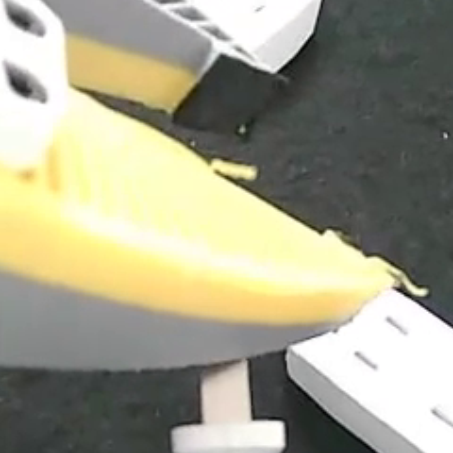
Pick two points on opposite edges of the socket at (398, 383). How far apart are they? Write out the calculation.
Actual span ~ 3.2 cm
Endpoints: (357, 435), (445, 324)
Span in pixels = sqrt((445 - 357)**2 + (435 - 324)**2) = 142 px
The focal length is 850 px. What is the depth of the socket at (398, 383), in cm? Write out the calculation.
Depth = focal length * actual span / span in pixels = 850 * 3.2 / 142 = 19.2 cm
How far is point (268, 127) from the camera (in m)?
0.236
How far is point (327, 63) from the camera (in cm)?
25.0
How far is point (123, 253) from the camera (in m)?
0.077
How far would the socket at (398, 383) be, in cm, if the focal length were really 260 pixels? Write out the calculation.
Depth = focal length * actual span / span in pixels = 260 * 3.2 / 142 = 5.9 cm
